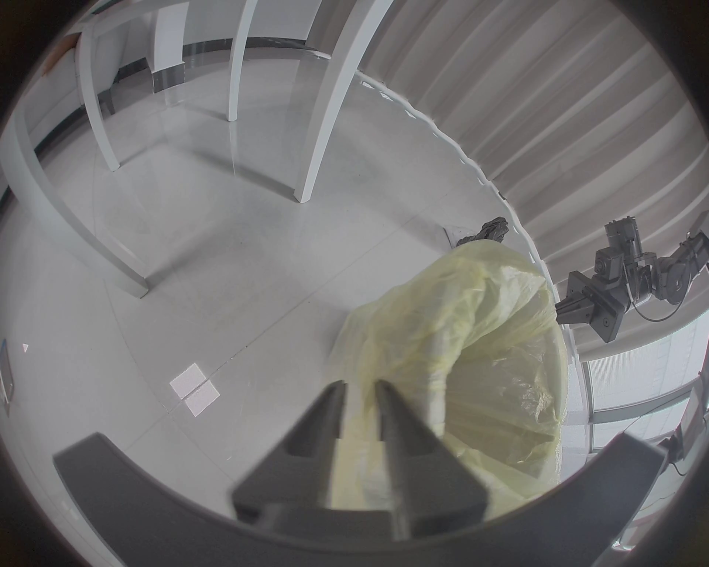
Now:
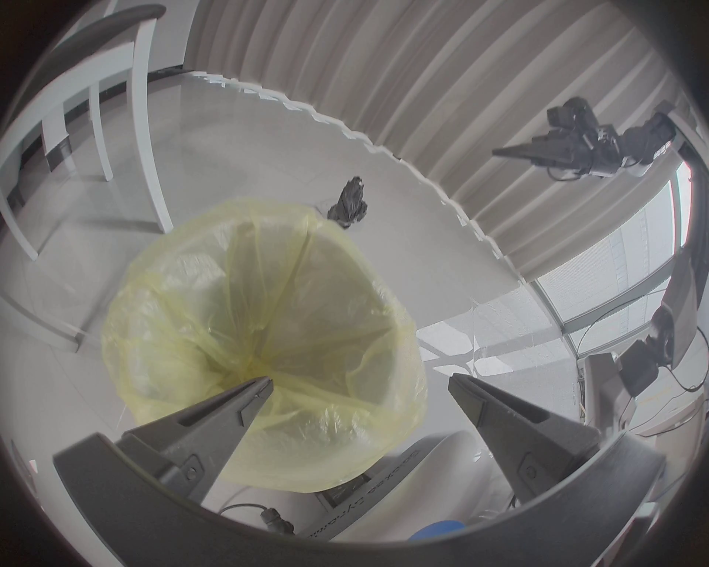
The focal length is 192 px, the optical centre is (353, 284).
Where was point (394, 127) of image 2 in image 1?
[509, 168]
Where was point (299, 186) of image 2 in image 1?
[429, 202]
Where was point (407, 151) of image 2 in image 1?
[513, 194]
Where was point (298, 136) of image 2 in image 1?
[424, 148]
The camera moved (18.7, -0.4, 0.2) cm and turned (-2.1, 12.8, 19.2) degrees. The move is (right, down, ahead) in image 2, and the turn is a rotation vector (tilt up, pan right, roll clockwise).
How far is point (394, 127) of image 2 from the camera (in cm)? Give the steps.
Match in image 1: (509, 168)
Lens distortion: too large to triangulate
Estimated depth ≈ 92.2 cm
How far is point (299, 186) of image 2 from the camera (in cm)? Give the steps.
Match in image 1: (429, 202)
Lens distortion: too large to triangulate
Estimated depth ≈ 56.6 cm
